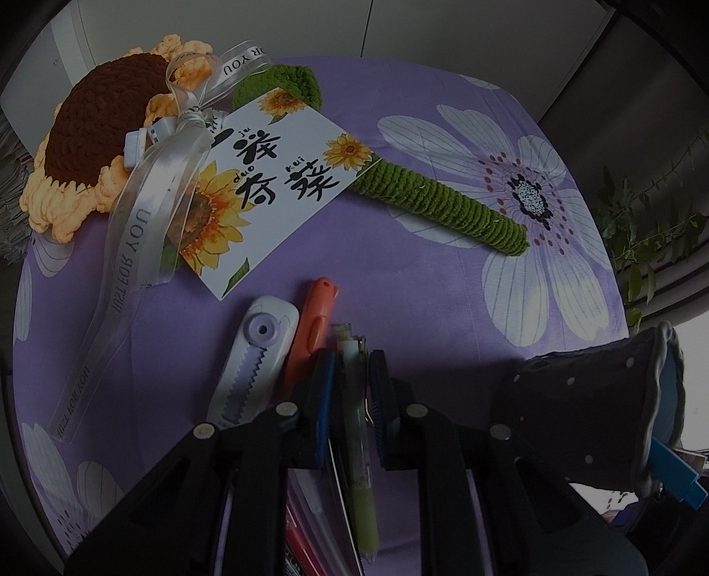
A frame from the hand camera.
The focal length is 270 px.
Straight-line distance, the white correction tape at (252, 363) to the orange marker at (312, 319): 3.3 centimeters.
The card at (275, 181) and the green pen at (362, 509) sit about 16.4 centimeters from each other.
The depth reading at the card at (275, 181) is 12.2 centimeters.
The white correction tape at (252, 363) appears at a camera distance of 10.8 centimeters.
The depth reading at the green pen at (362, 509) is 9.8 centimeters.
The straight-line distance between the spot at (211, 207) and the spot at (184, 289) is 4.7 centimeters.
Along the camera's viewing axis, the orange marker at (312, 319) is 12.1 centimeters out.
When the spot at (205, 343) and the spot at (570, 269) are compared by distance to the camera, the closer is the spot at (205, 343).
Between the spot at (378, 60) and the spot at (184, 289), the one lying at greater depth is the spot at (378, 60).
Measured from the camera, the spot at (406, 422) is 7.8 centimeters away.
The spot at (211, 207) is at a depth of 11.2 centimeters.
